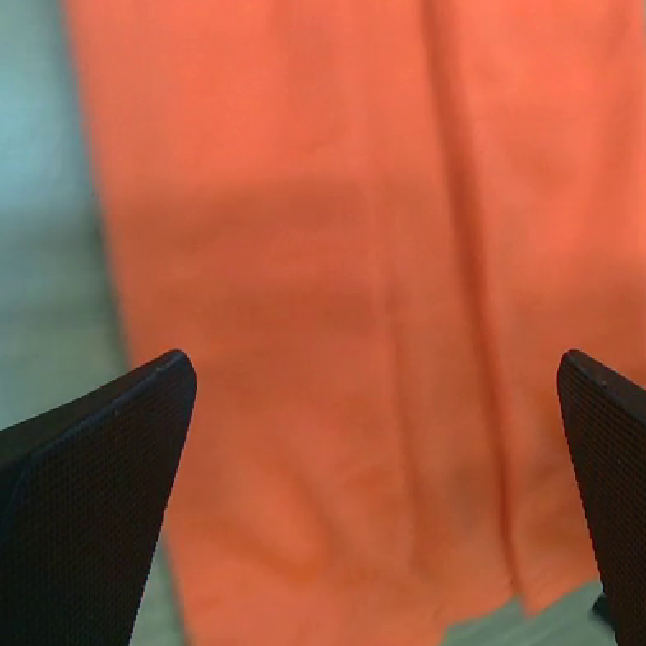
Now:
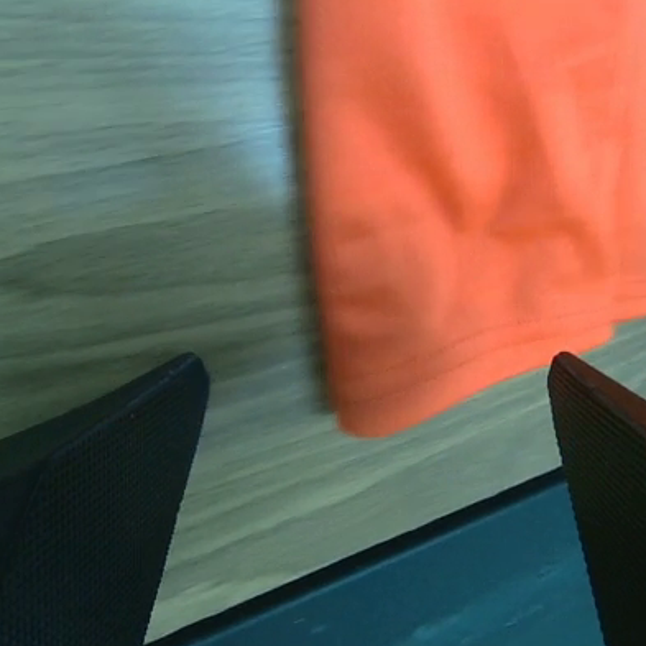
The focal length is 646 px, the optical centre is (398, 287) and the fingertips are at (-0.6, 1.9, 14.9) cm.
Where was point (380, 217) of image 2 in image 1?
[222, 594]
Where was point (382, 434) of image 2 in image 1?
out of view
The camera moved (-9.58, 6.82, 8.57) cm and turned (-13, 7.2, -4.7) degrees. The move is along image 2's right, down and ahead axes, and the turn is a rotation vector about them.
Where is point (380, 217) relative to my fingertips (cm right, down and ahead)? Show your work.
Match in image 1: (222, 594)
Lens distortion: small
With the camera's turn undone = (222, 594) rotated by (13, -7.2, 4.7) degrees = (130, 421)
Parallax in x = 130 - 380 = -250 px
Pixels from centre = 130 - 398 = -268 px
Depth = (focal length × move right - pixels from centre × move ahead) / parallax = (646 × (-9.58) - (-268) × 8.57) / (-250) = (-6188.68 - (-2296.76)) / (-250) = -3891.92 / (-250) = 15.6 cm
Right of the camera = (x - centre x) × depth / focal length = (380 - 398) × 15.6 / 646 = -0.4 cm
Down from the camera = (y - centre y) × depth / focal length = (217 - 287) × 15.6 / 646 = -1.7 cm
From the fingertips = (right, down, depth) - fingertips = (-0.4, -1.7, 15.6) - (-0.6, 1.9, 14.9) = (0.2, -3.6, 0.7) cm
Would closing now pinch that exact spot? no
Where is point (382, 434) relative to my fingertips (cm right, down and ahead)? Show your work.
Match in image 1: out of view, so can't triangulate
Depth ≈ 17.1 cm
Right of the camera = (x - centre x) × depth / focal length = (382 - 398) × 17.1 / 646 = -0.4 cm
Down from the camera = (y - centre y) × depth / focal length = (434 - 287) × 17.1 / 646 = 3.9 cm
From the fingertips = (right, down, depth) - fingertips = (-0.4, 3.9, 17.1) - (-0.6, 1.9, 14.9) = (0.2, 2.0, 2.2) cm
Would closing now pinch that exact spot? no
